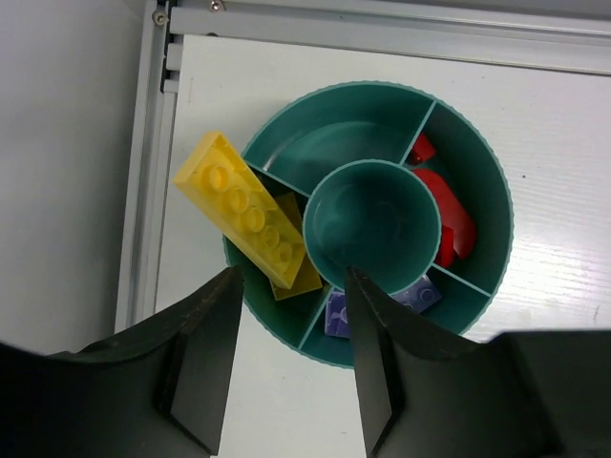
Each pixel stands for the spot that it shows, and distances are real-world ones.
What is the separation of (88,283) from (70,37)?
206 millimetres

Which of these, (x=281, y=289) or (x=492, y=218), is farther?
(x=281, y=289)

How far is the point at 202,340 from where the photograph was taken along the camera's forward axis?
94 mm

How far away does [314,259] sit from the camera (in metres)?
0.174

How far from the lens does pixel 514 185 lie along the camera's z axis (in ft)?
0.915

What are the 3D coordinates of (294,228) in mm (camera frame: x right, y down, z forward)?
(-9, -1, 220)

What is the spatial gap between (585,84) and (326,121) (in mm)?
199

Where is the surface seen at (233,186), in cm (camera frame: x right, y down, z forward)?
(-3.7, -2.1, 18.2)

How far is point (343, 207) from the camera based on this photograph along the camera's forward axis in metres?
0.260

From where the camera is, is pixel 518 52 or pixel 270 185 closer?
pixel 270 185

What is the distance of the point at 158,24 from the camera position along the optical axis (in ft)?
1.042

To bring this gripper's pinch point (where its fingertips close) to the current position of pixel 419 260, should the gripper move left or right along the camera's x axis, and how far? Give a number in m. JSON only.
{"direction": "right", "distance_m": 0.060}

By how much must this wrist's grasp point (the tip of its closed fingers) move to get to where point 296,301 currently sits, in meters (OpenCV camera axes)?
(-0.002, 0.029, 0.094)

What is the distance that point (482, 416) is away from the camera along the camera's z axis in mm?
41

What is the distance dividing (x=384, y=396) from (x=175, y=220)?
0.249m

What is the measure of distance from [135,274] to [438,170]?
0.261 m

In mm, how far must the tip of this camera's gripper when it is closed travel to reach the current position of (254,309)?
59

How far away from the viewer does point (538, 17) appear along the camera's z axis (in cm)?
28.9

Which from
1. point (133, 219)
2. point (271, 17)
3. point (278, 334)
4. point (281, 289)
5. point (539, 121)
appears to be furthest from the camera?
point (133, 219)

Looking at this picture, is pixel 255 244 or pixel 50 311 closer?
pixel 255 244

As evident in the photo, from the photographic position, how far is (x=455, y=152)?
214 mm

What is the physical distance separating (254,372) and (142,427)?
9.51 inches

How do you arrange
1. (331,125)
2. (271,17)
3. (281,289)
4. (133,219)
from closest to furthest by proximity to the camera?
(281,289)
(331,125)
(271,17)
(133,219)

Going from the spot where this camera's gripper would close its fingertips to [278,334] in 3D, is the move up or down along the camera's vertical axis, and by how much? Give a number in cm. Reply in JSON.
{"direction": "down", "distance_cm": 3.7}

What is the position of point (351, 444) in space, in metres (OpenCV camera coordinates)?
(0.033, 0.168, 0.290)

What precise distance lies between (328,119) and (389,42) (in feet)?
0.348

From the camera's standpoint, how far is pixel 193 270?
292mm
